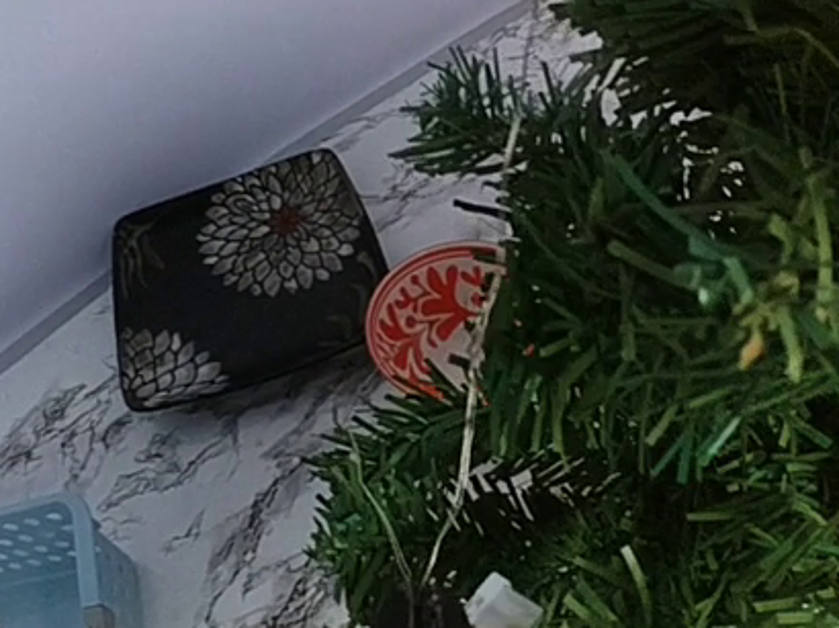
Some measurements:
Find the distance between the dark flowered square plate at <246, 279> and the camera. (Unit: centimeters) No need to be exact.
49
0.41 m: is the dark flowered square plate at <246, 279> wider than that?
no
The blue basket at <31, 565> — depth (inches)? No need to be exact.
14
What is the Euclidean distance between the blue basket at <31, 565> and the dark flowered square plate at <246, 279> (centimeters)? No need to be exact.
25
